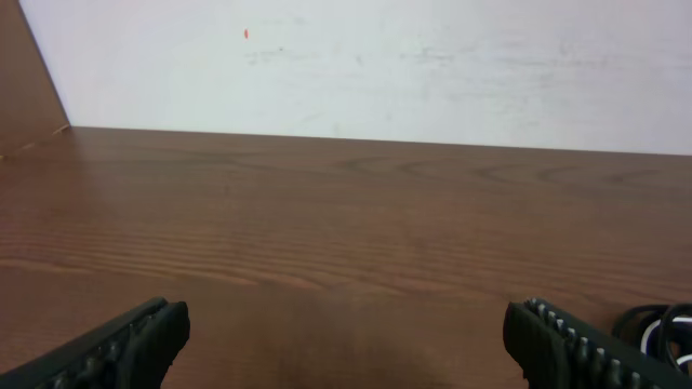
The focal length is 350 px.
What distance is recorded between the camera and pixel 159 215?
41.1cm

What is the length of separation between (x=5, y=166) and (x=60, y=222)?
0.211m

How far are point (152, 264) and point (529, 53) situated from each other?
1.894ft

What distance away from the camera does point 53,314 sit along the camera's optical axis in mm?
289

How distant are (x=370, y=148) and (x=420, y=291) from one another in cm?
31.0

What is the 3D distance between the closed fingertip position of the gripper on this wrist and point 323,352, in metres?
0.192

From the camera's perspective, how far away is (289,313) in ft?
0.970

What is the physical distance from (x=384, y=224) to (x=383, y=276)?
0.273 feet

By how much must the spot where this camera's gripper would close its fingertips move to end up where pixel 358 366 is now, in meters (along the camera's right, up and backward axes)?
(0.008, -0.093, -0.162)

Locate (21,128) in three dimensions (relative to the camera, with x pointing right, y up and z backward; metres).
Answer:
(-0.518, 0.106, -0.551)

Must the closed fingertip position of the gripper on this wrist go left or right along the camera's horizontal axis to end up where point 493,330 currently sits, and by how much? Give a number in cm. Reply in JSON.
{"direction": "right", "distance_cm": 12.0}

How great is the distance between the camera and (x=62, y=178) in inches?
18.81

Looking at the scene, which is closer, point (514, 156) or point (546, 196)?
point (546, 196)

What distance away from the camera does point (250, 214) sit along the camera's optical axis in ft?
1.371

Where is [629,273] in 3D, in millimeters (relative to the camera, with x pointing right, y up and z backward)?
(281, -79, -346)

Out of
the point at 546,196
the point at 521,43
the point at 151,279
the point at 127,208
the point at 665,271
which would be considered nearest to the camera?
the point at 151,279

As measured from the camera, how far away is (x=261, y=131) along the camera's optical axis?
62.2cm

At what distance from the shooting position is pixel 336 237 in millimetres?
385

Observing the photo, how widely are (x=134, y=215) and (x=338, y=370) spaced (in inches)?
12.12

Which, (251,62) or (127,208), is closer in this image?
(127,208)

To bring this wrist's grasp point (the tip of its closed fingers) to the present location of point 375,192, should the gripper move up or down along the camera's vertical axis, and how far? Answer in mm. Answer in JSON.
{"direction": "up", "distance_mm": 36}

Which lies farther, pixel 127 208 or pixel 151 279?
pixel 127 208

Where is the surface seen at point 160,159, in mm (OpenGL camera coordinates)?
(-287, 54, -535)

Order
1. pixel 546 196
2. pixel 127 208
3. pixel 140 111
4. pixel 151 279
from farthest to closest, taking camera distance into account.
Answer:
pixel 140 111, pixel 546 196, pixel 127 208, pixel 151 279

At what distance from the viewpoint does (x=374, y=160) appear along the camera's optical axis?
0.547 metres

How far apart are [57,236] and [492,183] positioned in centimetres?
53.4

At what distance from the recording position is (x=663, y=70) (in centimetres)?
53.0
